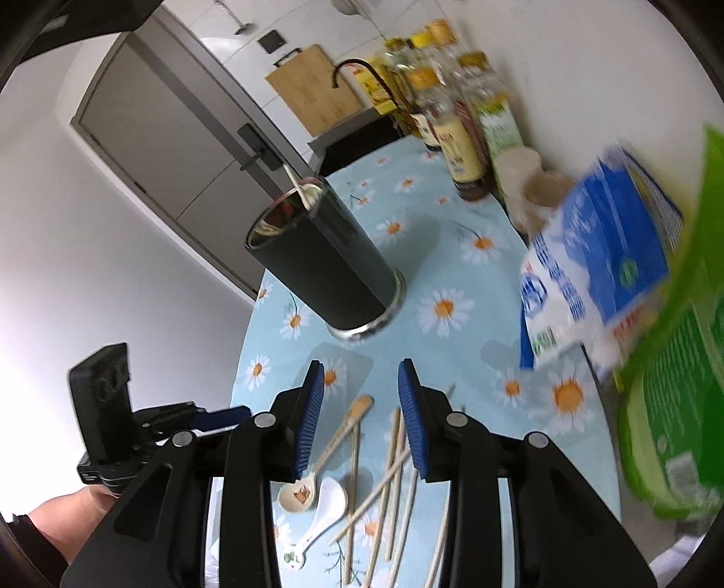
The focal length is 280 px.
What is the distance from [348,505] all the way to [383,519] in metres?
0.039

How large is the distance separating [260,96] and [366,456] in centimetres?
128.7

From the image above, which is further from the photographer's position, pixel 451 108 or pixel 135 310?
pixel 135 310

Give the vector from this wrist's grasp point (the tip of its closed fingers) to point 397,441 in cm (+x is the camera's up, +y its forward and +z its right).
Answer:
(-9.5, 10.3, 3.4)

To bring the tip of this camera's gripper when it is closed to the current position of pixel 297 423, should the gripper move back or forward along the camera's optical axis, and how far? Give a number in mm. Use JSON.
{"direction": "back", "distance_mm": 50}

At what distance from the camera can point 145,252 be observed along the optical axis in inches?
48.72

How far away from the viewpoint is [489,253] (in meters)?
0.297

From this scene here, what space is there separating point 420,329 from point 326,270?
117 mm

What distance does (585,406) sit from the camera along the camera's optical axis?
154mm

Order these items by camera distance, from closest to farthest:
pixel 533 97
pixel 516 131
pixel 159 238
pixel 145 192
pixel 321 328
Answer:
pixel 533 97
pixel 516 131
pixel 321 328
pixel 145 192
pixel 159 238

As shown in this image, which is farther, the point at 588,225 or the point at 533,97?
the point at 533,97

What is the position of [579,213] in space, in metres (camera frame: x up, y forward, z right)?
(0.062, 0.146, 0.159)

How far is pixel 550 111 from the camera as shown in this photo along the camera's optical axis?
172 mm

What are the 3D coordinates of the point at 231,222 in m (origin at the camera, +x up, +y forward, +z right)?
(0.439, 1.421, -0.730)

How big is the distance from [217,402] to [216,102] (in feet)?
5.220

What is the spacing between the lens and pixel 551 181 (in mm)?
195

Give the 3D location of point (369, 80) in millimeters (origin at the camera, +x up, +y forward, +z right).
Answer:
(844, 824, 39)

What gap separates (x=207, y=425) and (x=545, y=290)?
1.067 feet

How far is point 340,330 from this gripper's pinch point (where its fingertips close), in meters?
0.216

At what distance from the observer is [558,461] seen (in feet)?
0.174

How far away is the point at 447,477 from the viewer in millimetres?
66

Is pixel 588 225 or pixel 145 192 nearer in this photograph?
pixel 588 225

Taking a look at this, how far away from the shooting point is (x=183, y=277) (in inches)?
57.35

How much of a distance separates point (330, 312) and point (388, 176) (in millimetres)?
380

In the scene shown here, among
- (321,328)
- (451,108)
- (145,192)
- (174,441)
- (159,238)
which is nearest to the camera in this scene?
(174,441)

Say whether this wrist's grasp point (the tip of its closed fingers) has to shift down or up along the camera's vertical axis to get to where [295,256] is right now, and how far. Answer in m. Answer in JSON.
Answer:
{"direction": "up", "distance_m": 0.076}

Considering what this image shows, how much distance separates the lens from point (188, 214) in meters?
1.341
